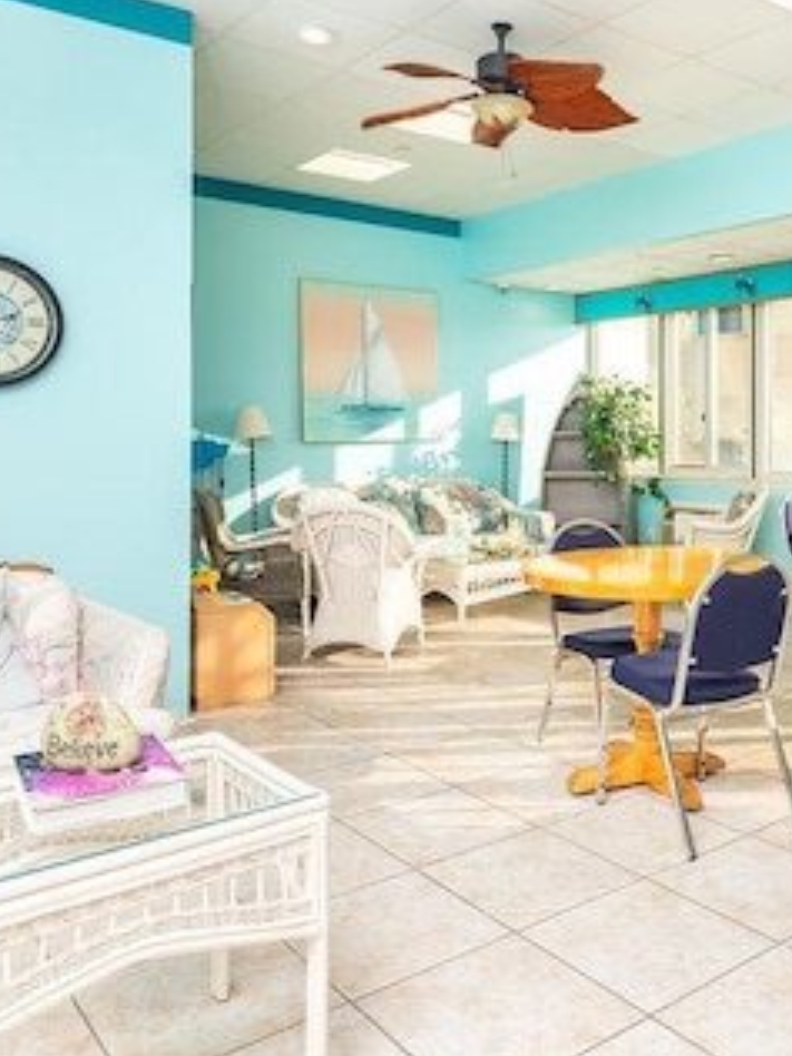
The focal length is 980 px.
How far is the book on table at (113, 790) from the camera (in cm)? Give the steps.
Opposite edges: (17, 796), (185, 770)
Actual size ≈ 34.7 cm
Size in the image = √((185 − 17)² + (796 − 770)²) = 170 px
Distance from the camera = focal length × actual size / size in the image = 980 × 34.7 / 170 = 200.0 cm
